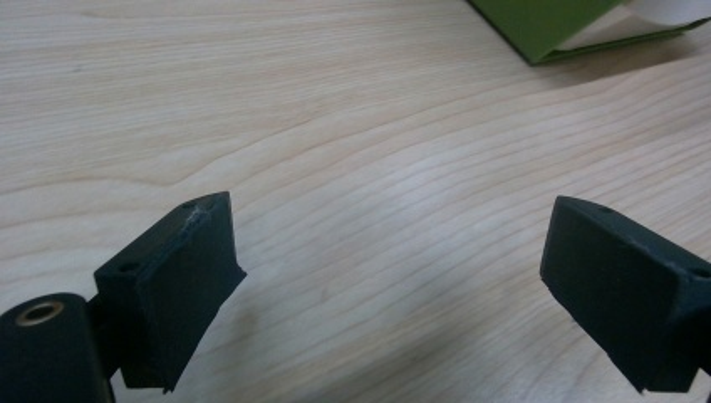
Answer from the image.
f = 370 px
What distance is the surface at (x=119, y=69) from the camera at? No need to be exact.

The surface at (x=119, y=69) sits about 154 mm away.

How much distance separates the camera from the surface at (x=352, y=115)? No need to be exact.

The depth is 157 mm.

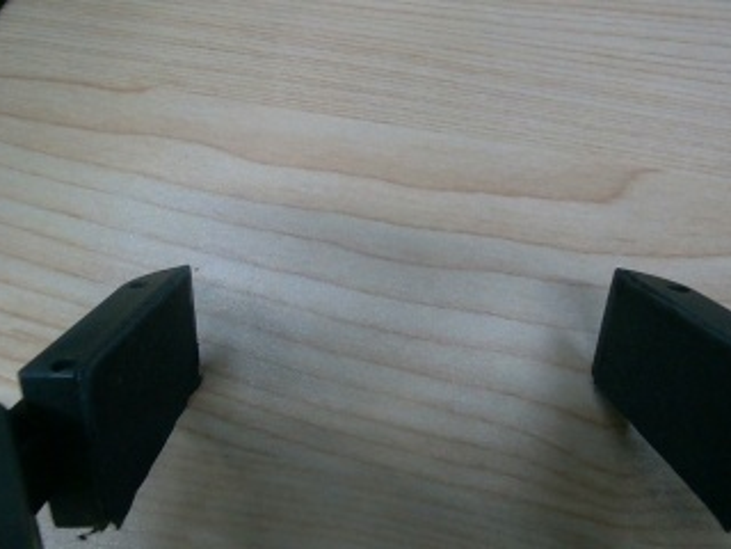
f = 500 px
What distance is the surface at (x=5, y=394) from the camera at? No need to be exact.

The surface at (x=5, y=394) sits about 96 mm away.

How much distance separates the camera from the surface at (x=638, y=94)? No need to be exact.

The depth is 138 mm.

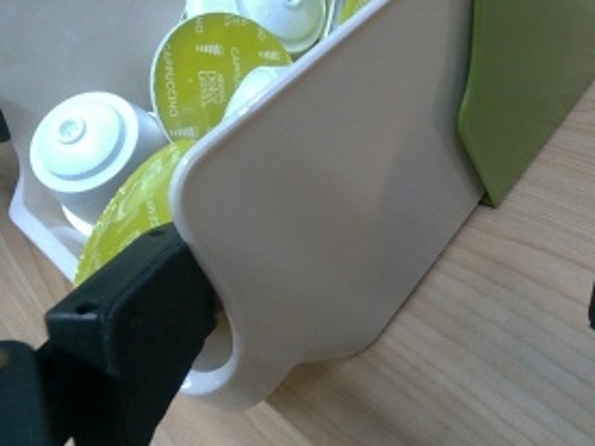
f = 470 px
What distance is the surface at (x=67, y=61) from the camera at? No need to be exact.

The surface at (x=67, y=61) sits about 181 mm away.

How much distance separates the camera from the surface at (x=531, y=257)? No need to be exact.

The depth is 173 mm.

